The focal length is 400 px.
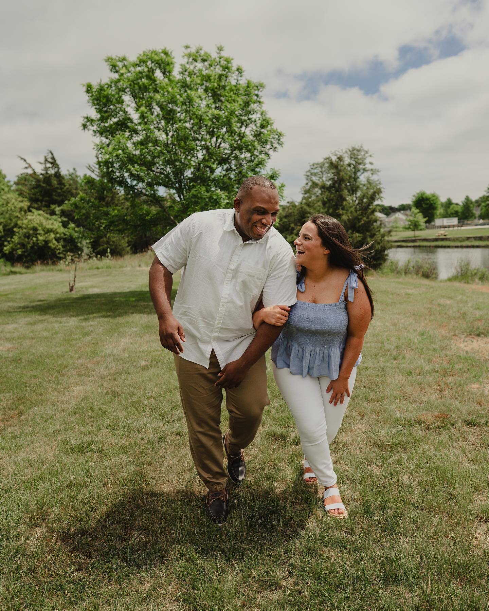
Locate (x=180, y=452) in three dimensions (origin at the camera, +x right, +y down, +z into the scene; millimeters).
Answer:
(-664, 1523, 4094)

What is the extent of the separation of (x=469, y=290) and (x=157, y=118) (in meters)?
13.1

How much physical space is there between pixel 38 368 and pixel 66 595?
5.30m

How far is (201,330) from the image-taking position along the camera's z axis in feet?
9.73

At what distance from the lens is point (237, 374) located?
2.96 metres

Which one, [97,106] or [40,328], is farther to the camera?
[97,106]

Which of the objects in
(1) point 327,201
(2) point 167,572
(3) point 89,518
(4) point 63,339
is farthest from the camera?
(1) point 327,201

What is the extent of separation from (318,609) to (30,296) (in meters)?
17.5

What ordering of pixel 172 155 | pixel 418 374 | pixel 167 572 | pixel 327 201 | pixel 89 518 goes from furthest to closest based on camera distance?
pixel 327 201, pixel 172 155, pixel 418 374, pixel 89 518, pixel 167 572

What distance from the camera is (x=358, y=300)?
3039mm

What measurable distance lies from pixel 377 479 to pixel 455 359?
12.9ft

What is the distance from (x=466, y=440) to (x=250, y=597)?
291 centimetres

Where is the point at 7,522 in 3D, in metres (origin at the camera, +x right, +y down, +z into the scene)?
(-1.83, 1.68, 3.07)

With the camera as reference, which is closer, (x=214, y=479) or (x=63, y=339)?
(x=214, y=479)

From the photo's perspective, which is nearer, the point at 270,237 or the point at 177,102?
the point at 270,237

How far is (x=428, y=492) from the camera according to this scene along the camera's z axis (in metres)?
3.33

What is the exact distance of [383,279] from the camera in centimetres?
2095

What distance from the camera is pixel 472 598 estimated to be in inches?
92.0

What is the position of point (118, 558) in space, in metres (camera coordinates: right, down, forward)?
(-0.87, 1.75, 2.73)

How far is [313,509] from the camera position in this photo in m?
3.21

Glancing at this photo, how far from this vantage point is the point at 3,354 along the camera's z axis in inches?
317

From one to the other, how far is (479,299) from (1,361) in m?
12.7

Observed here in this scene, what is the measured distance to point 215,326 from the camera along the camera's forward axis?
2953 millimetres
